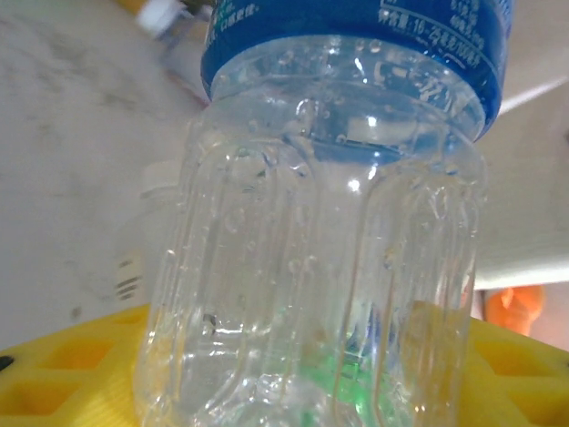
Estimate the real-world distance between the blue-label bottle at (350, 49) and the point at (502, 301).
~65.8 centimetres
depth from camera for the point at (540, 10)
~52.7 centimetres
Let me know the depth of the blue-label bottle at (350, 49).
~7.6 centimetres
